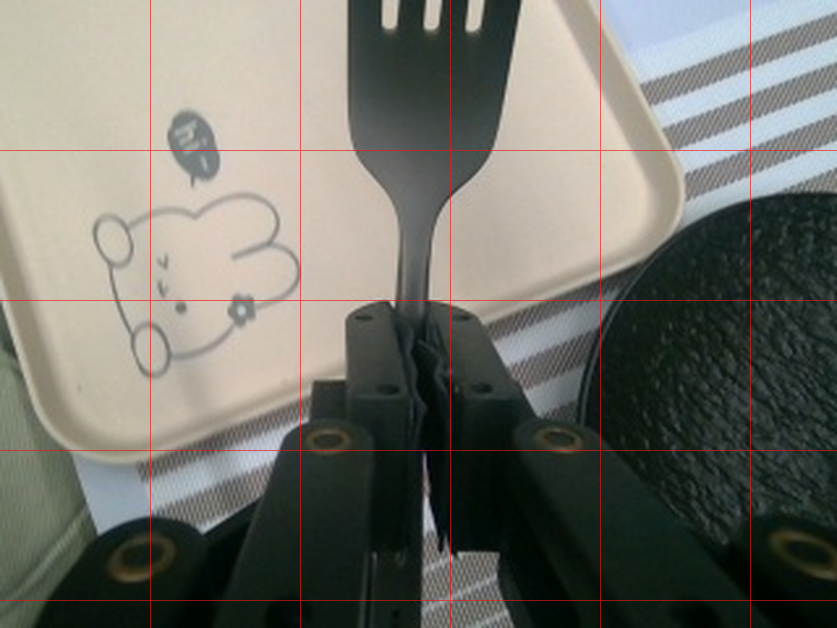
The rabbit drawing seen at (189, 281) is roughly 6.8 centimeters across.
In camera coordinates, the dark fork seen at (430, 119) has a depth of 9.4 centimeters.
